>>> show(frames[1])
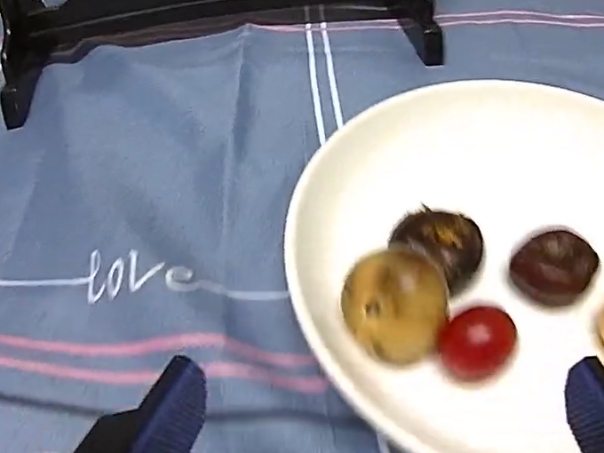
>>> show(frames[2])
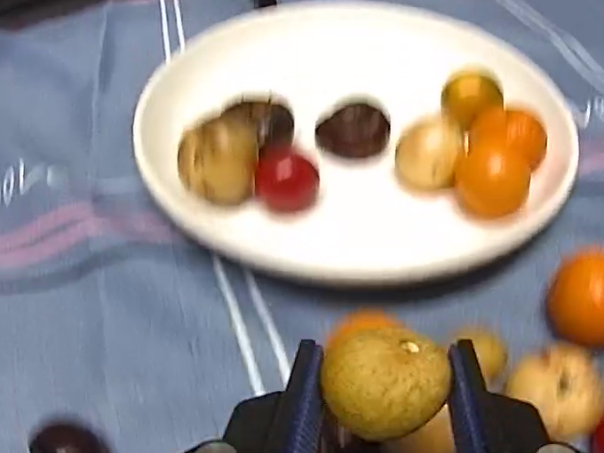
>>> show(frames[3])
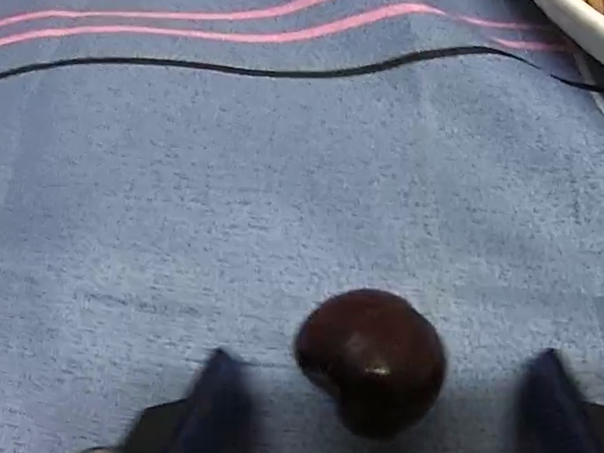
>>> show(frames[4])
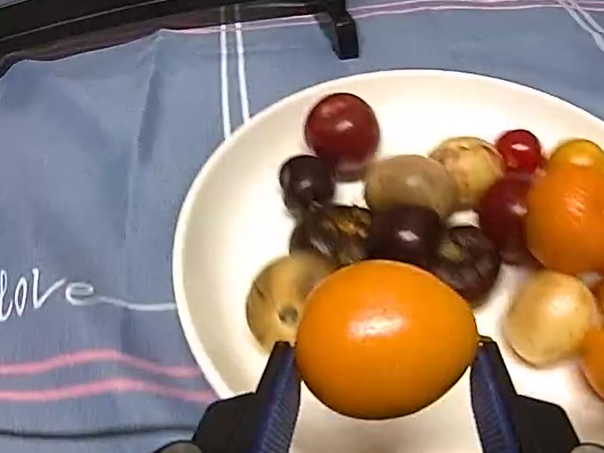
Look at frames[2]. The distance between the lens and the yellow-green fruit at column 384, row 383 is 4.1 inches.
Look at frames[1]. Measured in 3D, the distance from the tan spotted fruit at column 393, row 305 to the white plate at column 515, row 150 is 6.1 inches.
